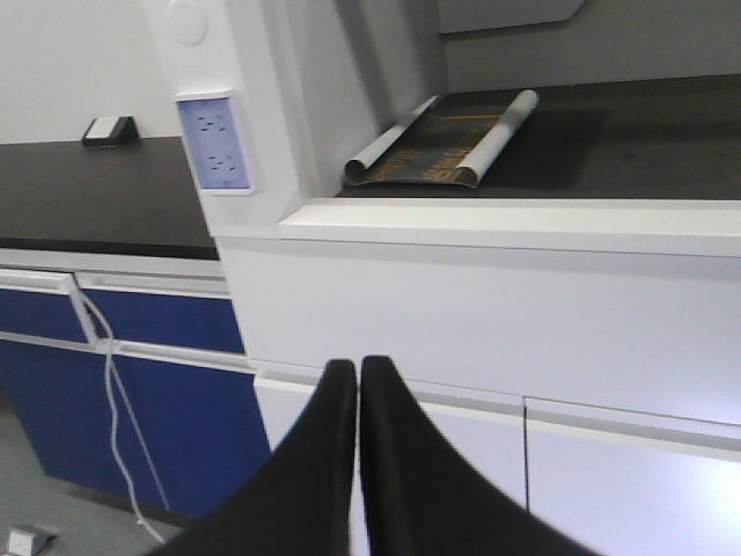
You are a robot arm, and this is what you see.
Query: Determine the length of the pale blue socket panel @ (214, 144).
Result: It's about 9.5 cm long.
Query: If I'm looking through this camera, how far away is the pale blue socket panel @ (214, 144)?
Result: It's 57.7 cm away.
